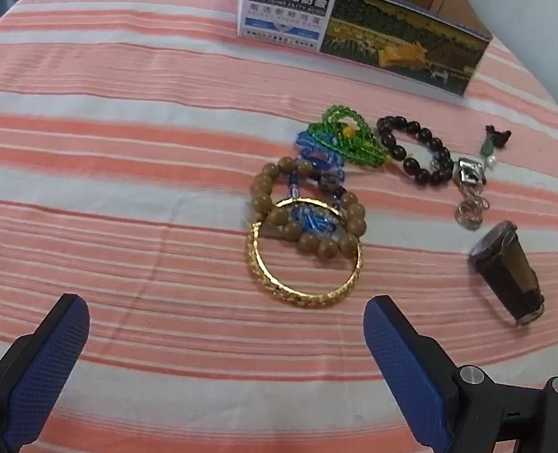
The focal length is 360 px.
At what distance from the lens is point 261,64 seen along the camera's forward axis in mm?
313

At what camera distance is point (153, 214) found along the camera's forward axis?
0.646 feet

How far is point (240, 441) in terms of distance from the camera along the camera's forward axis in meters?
0.142

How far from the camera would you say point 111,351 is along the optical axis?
0.149 m

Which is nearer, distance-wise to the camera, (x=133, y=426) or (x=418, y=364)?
(x=418, y=364)

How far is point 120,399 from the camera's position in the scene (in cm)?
13.8

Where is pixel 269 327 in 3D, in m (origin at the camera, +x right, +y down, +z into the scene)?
(-0.004, 0.051, 0.178)

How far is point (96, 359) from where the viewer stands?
145 millimetres

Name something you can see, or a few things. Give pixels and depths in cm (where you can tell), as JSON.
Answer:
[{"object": "gold bangle", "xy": [303, 256]}, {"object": "black bead bracelet", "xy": [414, 151]}, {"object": "tan bead bracelet", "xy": [306, 210]}, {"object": "open cardboard box", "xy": [362, 9], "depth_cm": 30.4}, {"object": "keychain", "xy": [470, 192], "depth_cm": 27.3}]

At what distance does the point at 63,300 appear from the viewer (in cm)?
9.6

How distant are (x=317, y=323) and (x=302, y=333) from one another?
0.010m

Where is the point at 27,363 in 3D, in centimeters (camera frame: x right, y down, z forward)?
(-5.8, 3.5, 6.7)

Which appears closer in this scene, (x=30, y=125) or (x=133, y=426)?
(x=133, y=426)

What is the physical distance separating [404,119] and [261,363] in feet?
0.789

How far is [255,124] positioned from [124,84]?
0.370 ft

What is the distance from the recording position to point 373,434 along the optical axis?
0.156 metres

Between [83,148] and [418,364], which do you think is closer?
[418,364]

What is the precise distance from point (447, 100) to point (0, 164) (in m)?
0.433
